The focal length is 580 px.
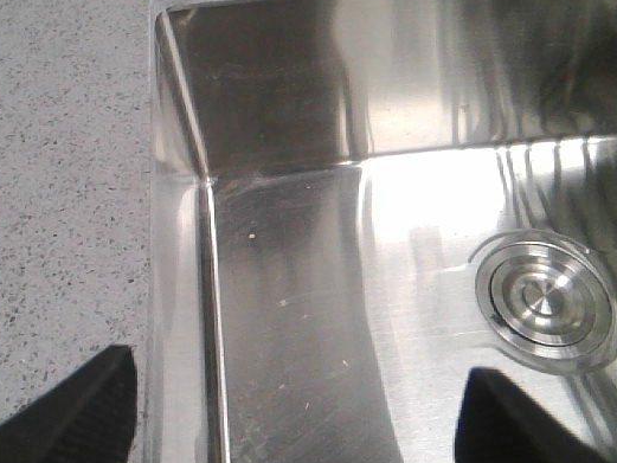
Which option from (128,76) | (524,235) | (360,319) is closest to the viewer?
(128,76)

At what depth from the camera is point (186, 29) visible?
0.419m

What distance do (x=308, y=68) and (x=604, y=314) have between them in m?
0.327

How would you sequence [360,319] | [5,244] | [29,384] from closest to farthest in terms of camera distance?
[29,384] → [5,244] → [360,319]

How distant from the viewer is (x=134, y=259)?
285 mm

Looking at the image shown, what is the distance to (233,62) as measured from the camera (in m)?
0.454

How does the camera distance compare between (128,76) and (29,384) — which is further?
(128,76)

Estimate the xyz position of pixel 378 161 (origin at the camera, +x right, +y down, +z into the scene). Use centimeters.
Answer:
(6.9, -7.0, 58.1)

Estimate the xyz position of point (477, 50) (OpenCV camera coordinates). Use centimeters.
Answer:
(14.0, -15.1, 49.3)

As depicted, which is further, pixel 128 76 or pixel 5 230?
pixel 128 76

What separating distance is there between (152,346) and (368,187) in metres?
0.341

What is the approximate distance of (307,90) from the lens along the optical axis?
1.621ft

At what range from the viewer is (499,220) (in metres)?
0.561

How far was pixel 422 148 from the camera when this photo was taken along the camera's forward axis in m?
0.585

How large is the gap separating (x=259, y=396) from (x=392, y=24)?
30.7 centimetres

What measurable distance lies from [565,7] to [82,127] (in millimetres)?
378

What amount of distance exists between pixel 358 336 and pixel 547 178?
25.5 centimetres

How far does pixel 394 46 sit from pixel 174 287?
0.262 m

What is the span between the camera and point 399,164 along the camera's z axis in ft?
1.910

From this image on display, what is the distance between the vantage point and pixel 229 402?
1.489 ft

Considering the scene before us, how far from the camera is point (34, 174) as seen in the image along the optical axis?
31.0 cm

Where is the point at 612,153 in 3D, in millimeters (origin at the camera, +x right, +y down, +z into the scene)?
(303, -78, 603)

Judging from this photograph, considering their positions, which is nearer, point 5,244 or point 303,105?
point 5,244
